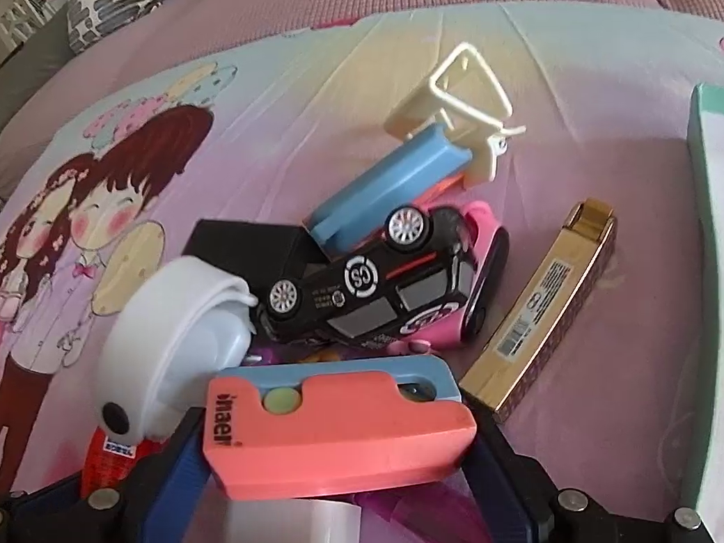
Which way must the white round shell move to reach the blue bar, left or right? Right
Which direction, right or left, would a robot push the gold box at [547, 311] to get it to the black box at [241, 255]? Left
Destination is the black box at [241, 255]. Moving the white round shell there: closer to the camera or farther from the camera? Farther
